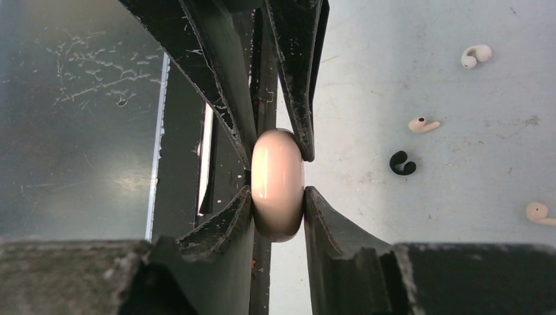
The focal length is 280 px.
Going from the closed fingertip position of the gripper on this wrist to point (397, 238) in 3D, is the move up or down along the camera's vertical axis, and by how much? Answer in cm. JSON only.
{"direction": "down", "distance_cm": 6.6}

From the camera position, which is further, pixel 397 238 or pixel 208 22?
pixel 397 238

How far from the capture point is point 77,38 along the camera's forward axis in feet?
1.415

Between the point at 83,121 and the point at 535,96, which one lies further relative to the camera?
the point at 83,121

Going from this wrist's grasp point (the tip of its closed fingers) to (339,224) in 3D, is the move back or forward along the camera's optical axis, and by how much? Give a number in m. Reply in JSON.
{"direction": "back", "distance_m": 0.057}

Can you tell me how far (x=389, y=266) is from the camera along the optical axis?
3.7 cm

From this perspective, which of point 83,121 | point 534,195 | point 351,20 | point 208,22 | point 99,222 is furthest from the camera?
point 83,121

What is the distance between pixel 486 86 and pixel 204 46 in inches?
12.51

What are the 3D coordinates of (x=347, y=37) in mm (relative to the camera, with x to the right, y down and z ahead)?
(80, -144, 338)

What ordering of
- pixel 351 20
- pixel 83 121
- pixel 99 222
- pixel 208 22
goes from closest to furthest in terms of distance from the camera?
pixel 208 22, pixel 351 20, pixel 99 222, pixel 83 121

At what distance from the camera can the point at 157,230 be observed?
1.139 feet

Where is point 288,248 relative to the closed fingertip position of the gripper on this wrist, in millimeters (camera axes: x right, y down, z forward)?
(10, 83, 165)

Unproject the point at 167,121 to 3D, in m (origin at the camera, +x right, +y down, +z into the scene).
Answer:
(-0.148, -0.048, 0.369)

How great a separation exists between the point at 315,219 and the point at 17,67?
22.97 inches

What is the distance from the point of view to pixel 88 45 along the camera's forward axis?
0.424 metres

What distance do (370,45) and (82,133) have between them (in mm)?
407

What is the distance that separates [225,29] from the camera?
0.117 metres

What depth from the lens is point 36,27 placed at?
45.5 cm

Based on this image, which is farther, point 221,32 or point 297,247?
point 297,247

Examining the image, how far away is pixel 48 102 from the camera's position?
1.389 ft

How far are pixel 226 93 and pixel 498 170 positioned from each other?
11.71 inches

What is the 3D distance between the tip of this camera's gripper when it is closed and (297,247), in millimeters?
183

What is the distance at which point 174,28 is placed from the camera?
89mm

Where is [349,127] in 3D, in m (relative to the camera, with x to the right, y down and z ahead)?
(0.078, -0.034, 0.321)

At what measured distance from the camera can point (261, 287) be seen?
12.84 inches

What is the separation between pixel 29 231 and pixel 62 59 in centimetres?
25.9

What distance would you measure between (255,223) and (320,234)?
0.153ft
